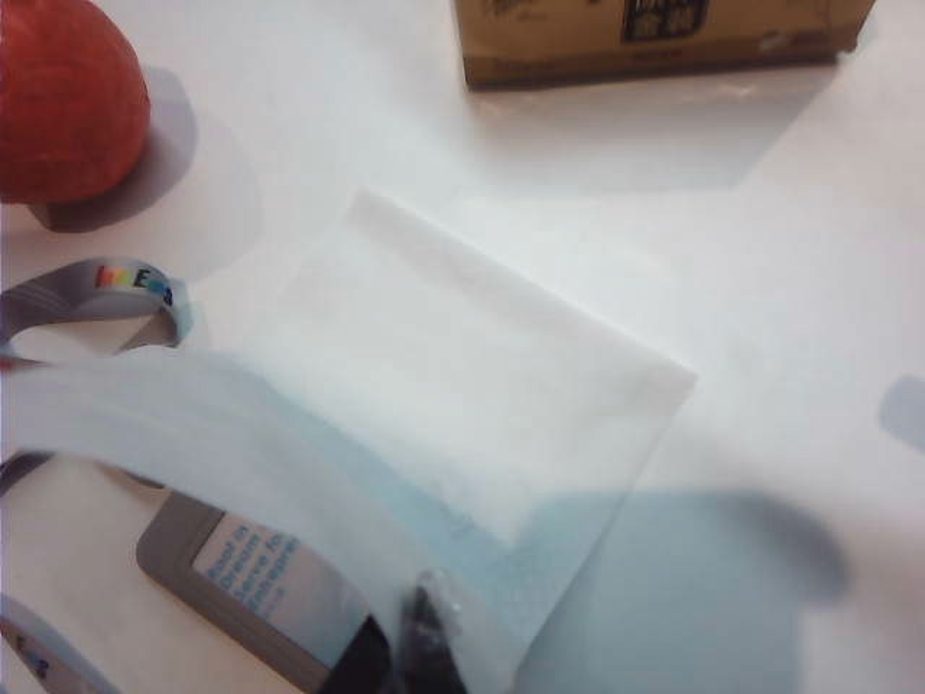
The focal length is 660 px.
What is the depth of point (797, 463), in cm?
19.3
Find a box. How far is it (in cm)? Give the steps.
Position in the image: (515, 39)
Endpoints: (461, 43), (854, 43)
Apparent span = 854 - 461 = 393 px
Actual span ≈ 13.3 cm
Depth = focal length * actual span / apparent span = 660 * 13.3 / 393 = 22.3 cm
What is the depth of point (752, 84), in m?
0.23
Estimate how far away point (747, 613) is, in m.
0.18
